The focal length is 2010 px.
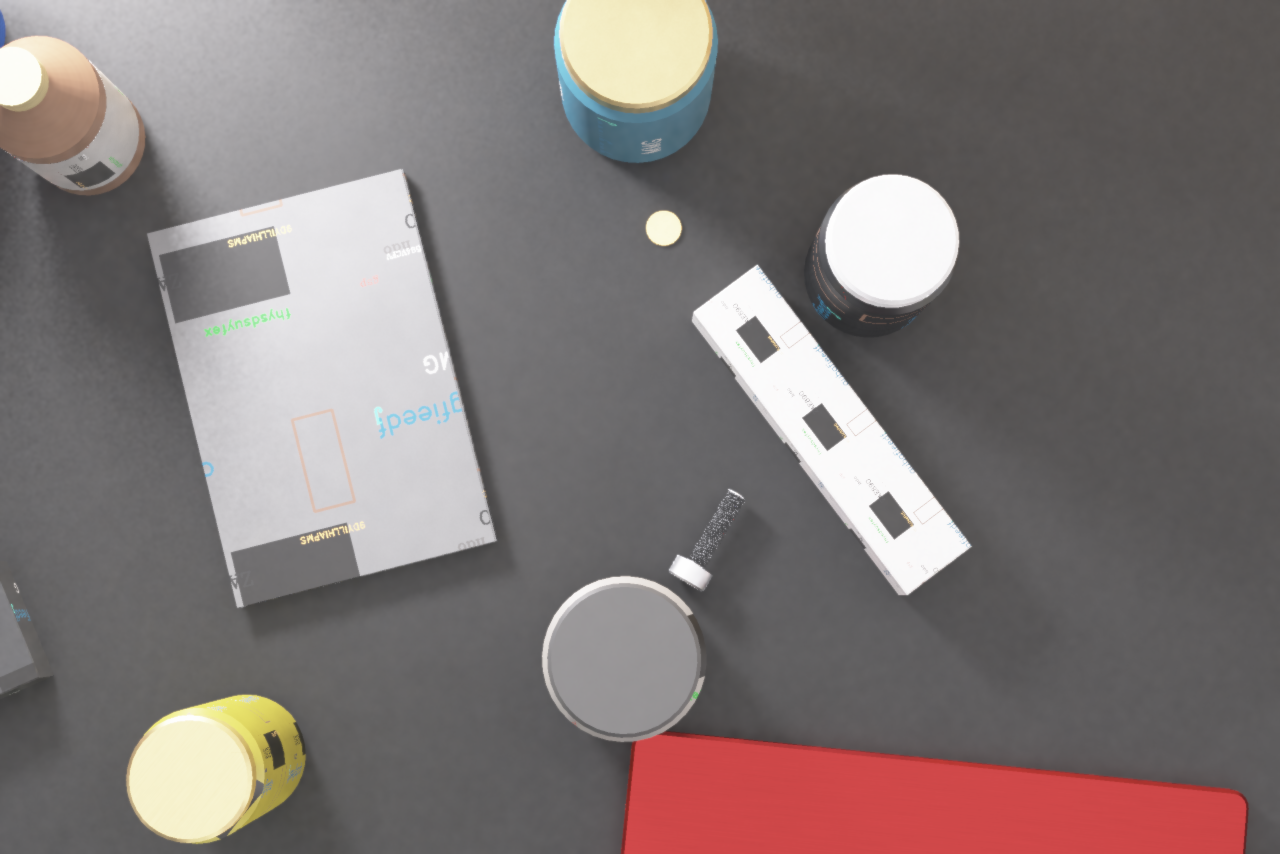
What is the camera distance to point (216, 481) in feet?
3.693

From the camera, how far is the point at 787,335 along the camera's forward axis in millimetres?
1108

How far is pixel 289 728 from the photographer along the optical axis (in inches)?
43.05

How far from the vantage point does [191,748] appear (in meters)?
0.978

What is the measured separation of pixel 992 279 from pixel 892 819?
0.310 meters

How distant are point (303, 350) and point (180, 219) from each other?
107 mm

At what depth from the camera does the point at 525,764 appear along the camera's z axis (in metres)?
1.126

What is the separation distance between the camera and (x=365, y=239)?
1137 millimetres

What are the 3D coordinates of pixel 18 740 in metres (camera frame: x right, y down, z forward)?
(-0.349, 0.176, 1.126)

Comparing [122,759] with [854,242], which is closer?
[854,242]

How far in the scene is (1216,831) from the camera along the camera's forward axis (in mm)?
1111

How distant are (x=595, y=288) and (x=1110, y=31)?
0.333 m

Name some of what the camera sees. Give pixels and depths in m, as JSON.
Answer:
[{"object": "coin", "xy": [663, 228], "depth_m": 1.148}]

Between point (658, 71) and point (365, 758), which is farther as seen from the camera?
point (365, 758)

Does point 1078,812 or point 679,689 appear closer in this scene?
point 679,689

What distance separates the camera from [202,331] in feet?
3.715

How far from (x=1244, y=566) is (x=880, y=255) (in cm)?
29.5

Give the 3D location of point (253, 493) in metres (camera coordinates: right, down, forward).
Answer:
(-0.217, 0.037, 1.125)
